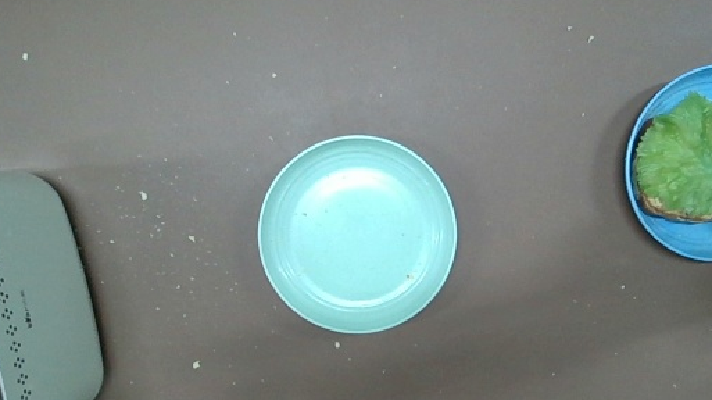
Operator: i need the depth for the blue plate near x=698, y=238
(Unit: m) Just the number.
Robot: 0.562
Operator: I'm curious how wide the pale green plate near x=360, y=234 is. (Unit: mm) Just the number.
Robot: 199
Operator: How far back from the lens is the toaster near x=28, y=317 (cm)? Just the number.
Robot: 43.8
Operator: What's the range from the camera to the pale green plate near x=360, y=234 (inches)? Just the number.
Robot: 21.9
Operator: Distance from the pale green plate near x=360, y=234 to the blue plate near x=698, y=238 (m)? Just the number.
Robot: 0.357
